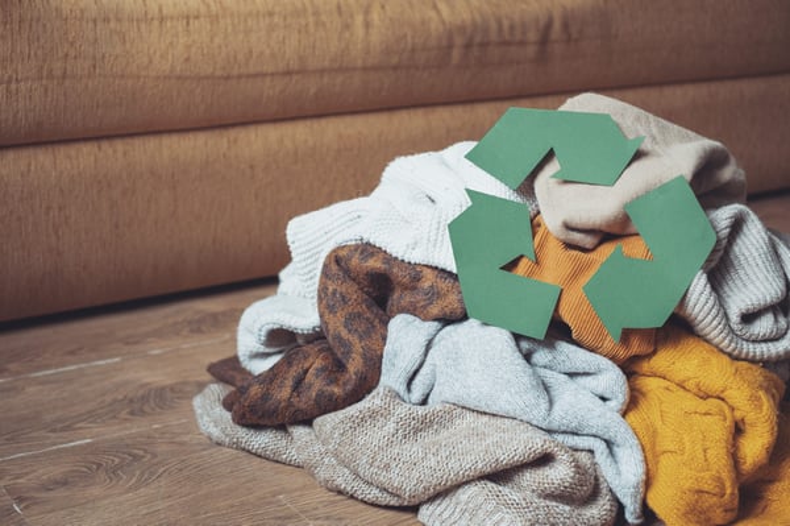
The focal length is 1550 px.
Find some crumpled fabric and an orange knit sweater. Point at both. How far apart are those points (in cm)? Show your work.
Crumpled fabric: at (345, 336), depth ≈ 176.8 cm
Orange knit sweater: at (573, 294), depth ≈ 165.7 cm
Offset across the image ≈ 25.3 cm
Depth offset = 176.8 − 165.7 = 11.1 cm
Straight-line distance = √(offset across the image² + depth offset²) = √(25.3² + 11.1²) = 27.6 cm
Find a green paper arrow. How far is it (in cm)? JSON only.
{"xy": [560, 136], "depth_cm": 173.1}
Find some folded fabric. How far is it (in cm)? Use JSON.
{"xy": [377, 224], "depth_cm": 179.5}
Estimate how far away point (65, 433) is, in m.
1.875
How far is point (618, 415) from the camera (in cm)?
160.7
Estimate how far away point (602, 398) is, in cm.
165.0
